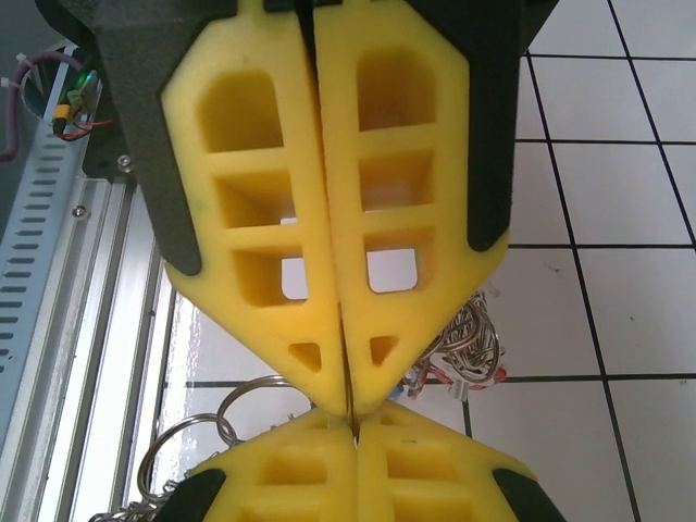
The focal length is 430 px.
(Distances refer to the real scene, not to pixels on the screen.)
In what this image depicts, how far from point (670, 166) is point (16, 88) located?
0.55 m

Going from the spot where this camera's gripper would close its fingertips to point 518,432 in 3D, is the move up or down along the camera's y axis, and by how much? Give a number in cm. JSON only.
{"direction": "down", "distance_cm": 7.4}

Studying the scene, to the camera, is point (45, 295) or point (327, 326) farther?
point (45, 295)

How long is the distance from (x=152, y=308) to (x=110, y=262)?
1.94 inches

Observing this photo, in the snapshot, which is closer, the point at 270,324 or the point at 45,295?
the point at 270,324

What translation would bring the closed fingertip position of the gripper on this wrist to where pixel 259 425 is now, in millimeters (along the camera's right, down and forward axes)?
(-58, 68, 180)

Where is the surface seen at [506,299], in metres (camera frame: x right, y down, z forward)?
(0.116, 0.025, 0.312)

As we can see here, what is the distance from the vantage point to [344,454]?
0.222 feet

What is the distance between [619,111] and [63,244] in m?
0.48

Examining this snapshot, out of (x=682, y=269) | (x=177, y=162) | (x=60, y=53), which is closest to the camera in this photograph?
(x=177, y=162)

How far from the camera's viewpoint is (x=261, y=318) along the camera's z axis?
6.8cm

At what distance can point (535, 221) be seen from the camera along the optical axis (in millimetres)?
338

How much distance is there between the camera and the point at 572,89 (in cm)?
39.2

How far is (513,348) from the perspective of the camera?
299mm

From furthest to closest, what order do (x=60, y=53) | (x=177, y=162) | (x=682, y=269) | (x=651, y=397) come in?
(x=60, y=53)
(x=682, y=269)
(x=651, y=397)
(x=177, y=162)

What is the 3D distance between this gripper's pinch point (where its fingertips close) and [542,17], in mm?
98

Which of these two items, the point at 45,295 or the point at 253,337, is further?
the point at 45,295

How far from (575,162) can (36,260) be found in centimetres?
43.0

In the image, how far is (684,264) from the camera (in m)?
0.33

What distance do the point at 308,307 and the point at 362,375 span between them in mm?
15

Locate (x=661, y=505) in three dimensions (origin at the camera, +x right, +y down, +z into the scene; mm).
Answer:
(196, 150, 267)

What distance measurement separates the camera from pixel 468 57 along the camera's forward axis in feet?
0.18

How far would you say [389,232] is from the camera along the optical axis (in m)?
0.06

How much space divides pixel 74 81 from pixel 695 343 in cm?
53.3

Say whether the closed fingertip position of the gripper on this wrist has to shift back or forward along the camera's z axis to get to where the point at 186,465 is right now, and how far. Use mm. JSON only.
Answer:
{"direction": "forward", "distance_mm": 170}

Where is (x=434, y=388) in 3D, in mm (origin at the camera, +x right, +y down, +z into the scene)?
(58, 82, 286)

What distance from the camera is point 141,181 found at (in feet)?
0.20
